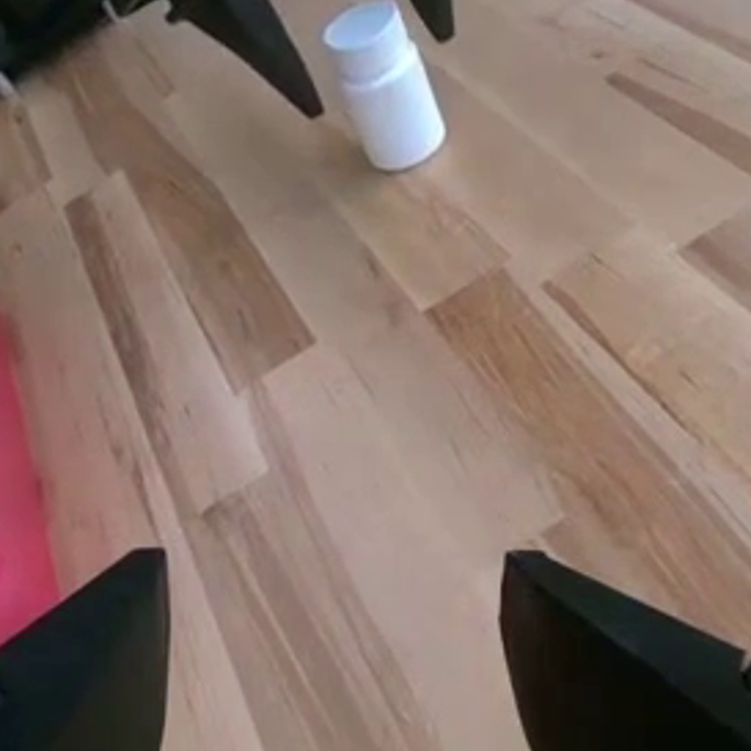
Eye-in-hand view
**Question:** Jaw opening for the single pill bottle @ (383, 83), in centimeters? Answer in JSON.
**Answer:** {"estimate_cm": 4.0}

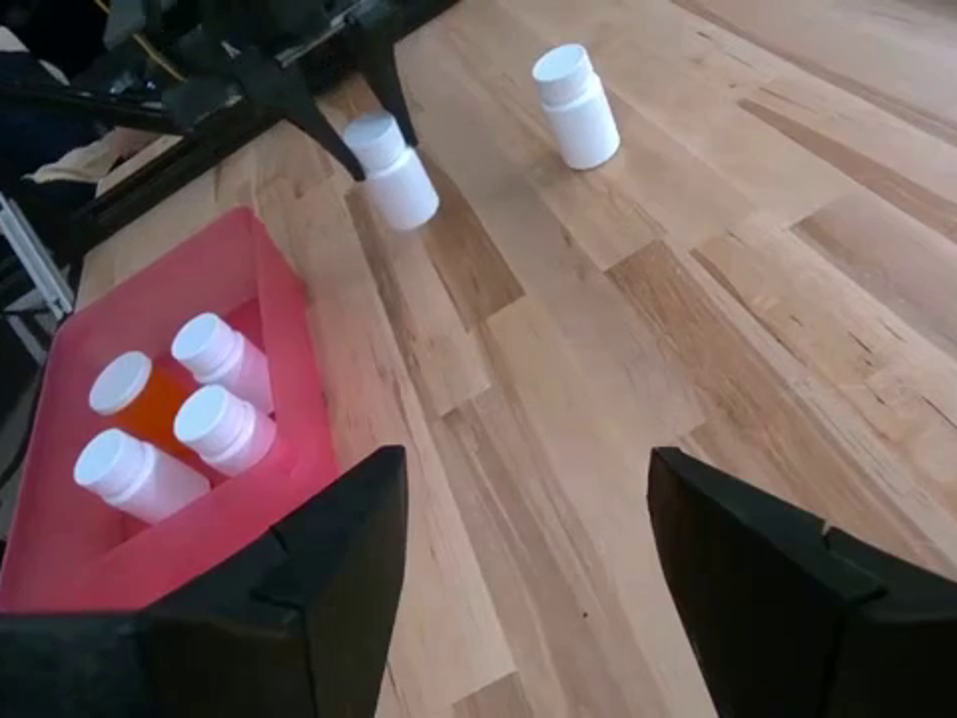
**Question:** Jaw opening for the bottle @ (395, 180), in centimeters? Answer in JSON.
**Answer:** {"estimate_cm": 3.8}

